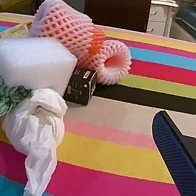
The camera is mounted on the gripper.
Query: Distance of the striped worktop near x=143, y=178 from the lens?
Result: 23.0 cm
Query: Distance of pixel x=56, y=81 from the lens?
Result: 23.8 cm
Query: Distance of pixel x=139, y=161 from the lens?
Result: 25.0 cm
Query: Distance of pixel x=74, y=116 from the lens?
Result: 30.3 cm
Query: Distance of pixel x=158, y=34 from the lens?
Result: 181.0 cm
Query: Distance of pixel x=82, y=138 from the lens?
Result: 27.2 cm
